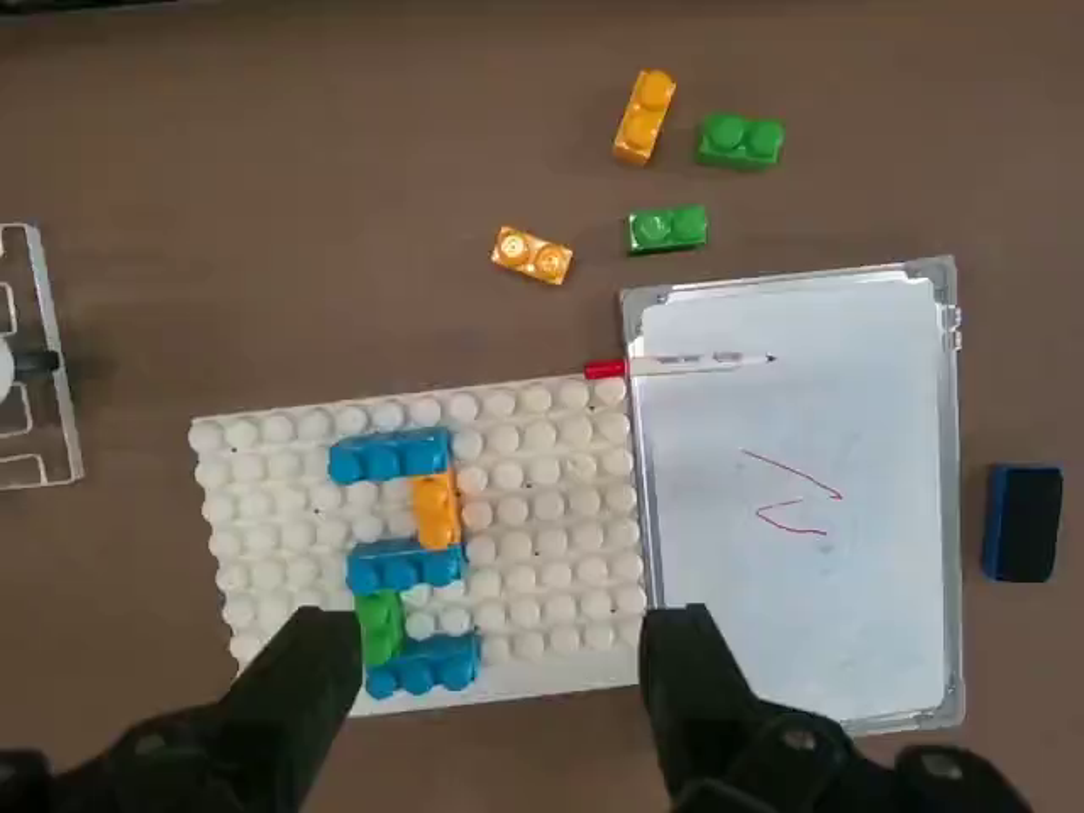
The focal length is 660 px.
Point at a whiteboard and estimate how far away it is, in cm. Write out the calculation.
Position in the image: (791, 483)
Edge pixels: (646, 509), (944, 492)
Span in pixels = sqrt((944 - 646)^2 + (509 - 492)^2) = 298 px
Real span ≈ 27.5 cm
Distance from the camera = focal length * real span / span in pixels = 660 * 27.5 / 298 = 60.9 cm
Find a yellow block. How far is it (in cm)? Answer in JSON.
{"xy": [652, 92], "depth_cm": 50.8}
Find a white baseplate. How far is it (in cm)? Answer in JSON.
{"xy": [551, 591], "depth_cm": 58.3}
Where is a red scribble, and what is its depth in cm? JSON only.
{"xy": [754, 456], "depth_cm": 58.1}
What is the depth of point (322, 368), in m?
0.59
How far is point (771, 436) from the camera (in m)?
0.58
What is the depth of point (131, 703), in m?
0.62
